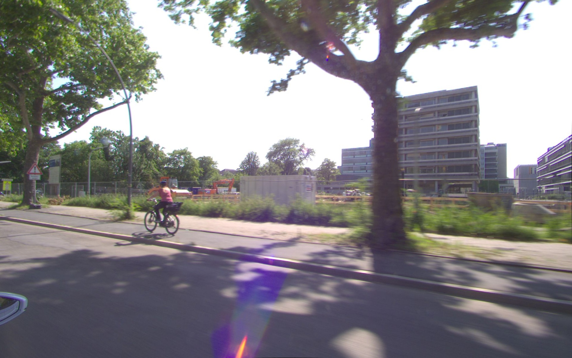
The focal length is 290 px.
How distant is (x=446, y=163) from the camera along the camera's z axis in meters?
77.5

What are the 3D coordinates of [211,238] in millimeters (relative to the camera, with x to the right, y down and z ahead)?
(-2276, 1580, 8960)

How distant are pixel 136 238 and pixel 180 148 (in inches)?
2325

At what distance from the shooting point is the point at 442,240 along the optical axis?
28.3 feet

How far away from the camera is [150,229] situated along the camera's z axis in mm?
10497

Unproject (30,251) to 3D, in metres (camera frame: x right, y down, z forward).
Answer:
(-6.18, 1.55, 7.06)

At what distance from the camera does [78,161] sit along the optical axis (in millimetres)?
46995

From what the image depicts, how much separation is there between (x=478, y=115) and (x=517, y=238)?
79.8 m

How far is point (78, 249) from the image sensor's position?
7421 millimetres

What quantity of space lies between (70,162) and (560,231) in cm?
5919

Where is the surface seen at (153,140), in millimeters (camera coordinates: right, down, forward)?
(-27734, -8756, 60972)

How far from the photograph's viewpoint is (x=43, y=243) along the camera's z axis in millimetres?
8121

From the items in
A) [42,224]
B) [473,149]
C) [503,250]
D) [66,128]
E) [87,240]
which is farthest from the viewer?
[473,149]

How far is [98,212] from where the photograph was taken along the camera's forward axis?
16458 millimetres

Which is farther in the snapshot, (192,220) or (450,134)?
(450,134)

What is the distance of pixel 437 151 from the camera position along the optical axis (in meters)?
78.7

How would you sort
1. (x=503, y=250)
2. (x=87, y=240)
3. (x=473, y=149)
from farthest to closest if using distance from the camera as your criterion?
(x=473, y=149), (x=87, y=240), (x=503, y=250)

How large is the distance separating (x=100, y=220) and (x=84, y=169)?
41.3 metres

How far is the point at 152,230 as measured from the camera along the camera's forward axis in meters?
10.3

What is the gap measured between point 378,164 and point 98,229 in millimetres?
9963

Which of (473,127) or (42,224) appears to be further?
(473,127)

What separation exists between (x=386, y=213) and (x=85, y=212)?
1661cm

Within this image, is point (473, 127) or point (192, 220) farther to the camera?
point (473, 127)
